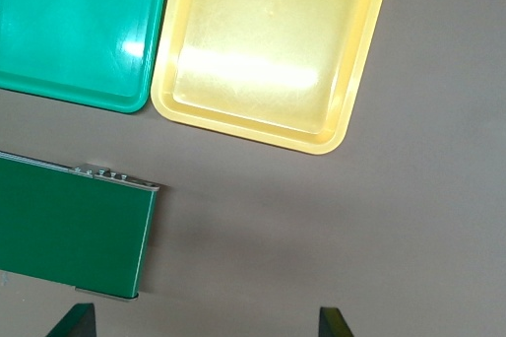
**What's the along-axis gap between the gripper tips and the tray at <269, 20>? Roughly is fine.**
About 0.37 m.

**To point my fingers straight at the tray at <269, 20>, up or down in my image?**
Up.

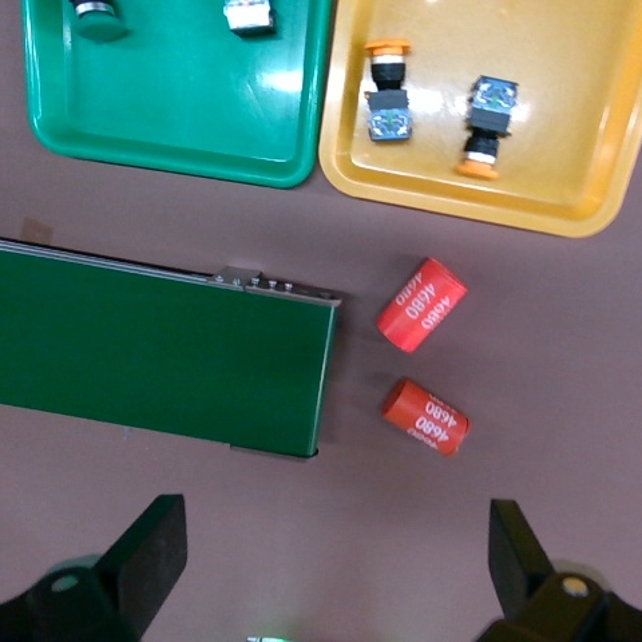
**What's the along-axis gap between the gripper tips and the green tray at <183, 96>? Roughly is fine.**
About 0.33 m.

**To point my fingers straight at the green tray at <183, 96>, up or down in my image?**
Up.

